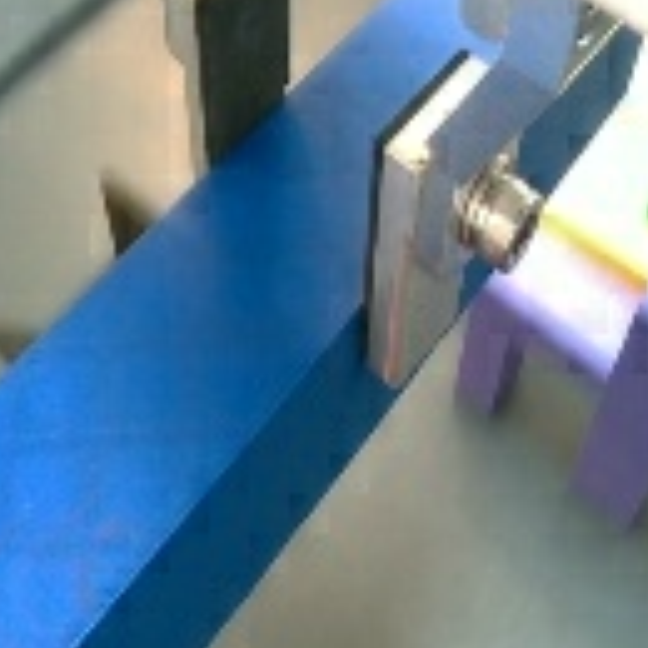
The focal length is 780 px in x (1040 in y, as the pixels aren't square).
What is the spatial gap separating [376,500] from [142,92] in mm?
259

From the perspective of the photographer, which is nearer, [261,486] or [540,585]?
[261,486]

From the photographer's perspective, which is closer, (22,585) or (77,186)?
(22,585)

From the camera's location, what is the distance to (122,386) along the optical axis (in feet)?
0.399

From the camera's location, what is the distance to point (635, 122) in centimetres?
40.5

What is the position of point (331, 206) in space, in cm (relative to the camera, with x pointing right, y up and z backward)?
(0.1, 1.6, -14.3)

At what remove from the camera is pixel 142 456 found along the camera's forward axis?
116 mm

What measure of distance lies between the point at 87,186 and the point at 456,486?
0.250 m

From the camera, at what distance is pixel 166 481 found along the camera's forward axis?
11.4 centimetres

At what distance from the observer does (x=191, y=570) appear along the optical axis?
0.117m

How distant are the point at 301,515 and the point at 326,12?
0.434m

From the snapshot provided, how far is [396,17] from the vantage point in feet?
0.558

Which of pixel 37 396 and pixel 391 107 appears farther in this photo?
pixel 391 107

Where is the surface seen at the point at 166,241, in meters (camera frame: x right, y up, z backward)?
(-0.028, 0.011, -0.137)

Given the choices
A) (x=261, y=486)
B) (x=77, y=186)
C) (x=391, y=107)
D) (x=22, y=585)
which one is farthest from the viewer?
(x=77, y=186)

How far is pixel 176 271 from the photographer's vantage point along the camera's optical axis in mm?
134

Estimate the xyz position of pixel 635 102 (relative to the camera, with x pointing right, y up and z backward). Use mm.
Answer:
(158, 84, -414)

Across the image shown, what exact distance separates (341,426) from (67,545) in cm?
5.2

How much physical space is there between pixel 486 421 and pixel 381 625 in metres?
0.096

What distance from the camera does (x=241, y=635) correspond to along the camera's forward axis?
32.8cm

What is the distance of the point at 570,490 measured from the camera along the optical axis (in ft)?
1.194

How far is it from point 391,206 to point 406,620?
0.246 m

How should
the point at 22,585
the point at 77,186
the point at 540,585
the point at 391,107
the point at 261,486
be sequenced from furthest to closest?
1. the point at 77,186
2. the point at 540,585
3. the point at 391,107
4. the point at 261,486
5. the point at 22,585
